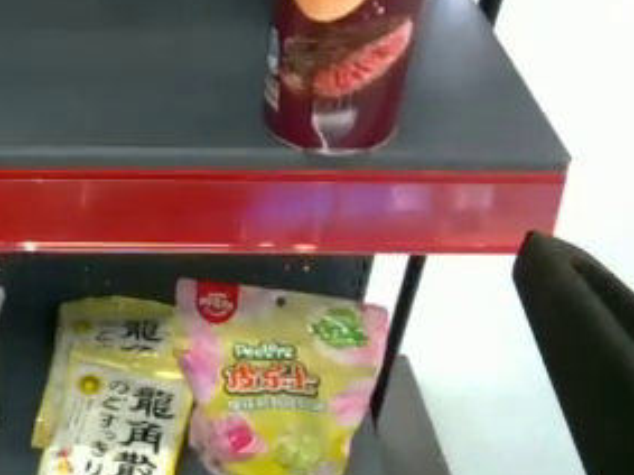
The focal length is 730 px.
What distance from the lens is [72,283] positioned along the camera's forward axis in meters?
0.826

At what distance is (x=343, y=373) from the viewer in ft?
2.042

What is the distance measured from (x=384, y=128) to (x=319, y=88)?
0.043 metres

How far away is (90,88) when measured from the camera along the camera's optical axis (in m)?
0.390

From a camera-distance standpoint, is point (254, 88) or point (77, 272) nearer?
point (254, 88)

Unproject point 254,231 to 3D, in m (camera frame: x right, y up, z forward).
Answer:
(-0.031, 0.002, 0.359)

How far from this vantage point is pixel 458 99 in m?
0.410

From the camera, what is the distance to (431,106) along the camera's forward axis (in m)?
0.403

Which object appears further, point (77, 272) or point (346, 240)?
point (77, 272)

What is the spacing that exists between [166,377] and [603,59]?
2.191 metres

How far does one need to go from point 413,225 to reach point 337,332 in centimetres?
25.2

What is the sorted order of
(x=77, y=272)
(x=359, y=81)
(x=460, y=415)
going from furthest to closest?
(x=460, y=415), (x=77, y=272), (x=359, y=81)

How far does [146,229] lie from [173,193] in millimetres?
22

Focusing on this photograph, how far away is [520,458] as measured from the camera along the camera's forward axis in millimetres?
1427

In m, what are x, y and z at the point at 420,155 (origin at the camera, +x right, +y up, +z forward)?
(0.046, 0.038, 0.368)

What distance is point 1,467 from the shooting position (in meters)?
0.658

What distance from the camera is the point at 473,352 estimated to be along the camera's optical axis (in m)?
1.602

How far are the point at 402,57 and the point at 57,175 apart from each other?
0.542ft

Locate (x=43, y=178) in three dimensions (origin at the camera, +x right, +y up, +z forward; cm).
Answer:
(-12.9, 2.8, 33.3)

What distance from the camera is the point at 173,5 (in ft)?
1.583

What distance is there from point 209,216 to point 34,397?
48.1 cm

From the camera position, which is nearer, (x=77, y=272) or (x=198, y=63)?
(x=198, y=63)

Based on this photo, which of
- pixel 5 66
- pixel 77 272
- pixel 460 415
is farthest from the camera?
pixel 460 415
